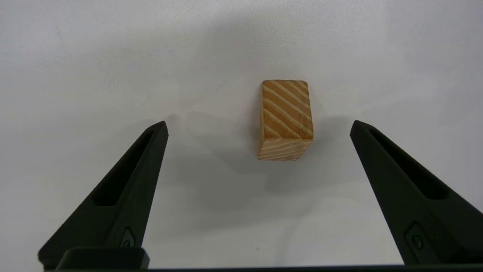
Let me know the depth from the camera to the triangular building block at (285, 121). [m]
0.121 m
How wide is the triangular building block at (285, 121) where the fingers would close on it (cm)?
2.6 cm
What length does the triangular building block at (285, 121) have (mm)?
46 mm
